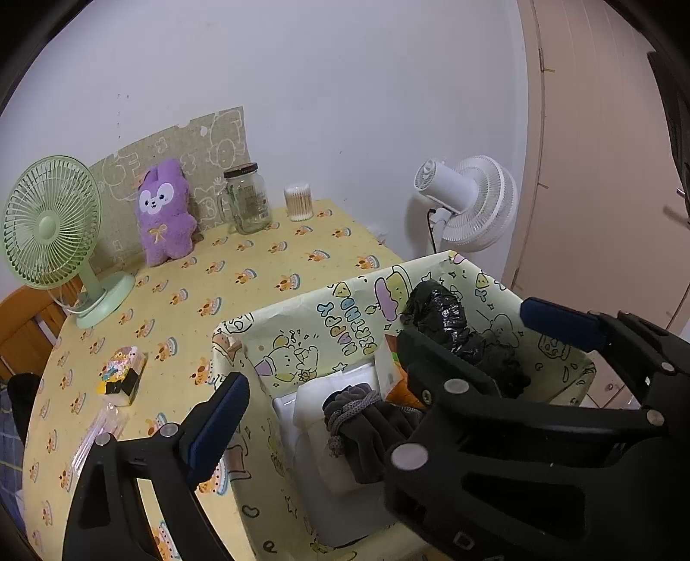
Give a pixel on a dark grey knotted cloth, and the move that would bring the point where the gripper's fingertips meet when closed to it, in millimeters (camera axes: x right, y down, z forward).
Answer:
(367, 418), offset (11, 30, 7)

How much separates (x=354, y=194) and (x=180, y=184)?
1.468ft

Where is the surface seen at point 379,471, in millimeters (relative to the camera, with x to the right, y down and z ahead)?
(16, 88, 117)

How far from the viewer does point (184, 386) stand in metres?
0.232

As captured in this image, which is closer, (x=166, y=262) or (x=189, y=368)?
(x=189, y=368)

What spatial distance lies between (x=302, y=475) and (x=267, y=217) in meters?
0.487

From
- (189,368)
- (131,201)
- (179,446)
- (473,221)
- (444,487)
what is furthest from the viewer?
(473,221)

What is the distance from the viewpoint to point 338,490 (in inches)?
5.43

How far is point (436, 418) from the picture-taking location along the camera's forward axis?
0.061 m

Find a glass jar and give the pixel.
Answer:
[248, 198]

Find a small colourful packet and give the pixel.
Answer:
(123, 375)

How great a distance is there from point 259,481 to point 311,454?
0.085 metres

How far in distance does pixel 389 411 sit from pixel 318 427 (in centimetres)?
5.3

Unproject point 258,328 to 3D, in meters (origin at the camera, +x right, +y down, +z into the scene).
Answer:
(-0.057, 0.017, 0.162)

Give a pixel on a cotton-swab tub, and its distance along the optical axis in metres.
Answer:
(299,201), 0.514 metres

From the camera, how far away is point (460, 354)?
15.2cm

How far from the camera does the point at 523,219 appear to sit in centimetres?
94.1

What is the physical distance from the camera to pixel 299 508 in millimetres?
115

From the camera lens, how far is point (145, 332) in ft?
0.983

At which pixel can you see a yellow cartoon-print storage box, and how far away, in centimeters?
(302, 310), 17.0 centimeters

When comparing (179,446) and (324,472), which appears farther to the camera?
(324,472)

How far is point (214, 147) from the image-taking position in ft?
1.542

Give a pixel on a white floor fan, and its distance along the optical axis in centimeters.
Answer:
(470, 203), 60.6 centimeters
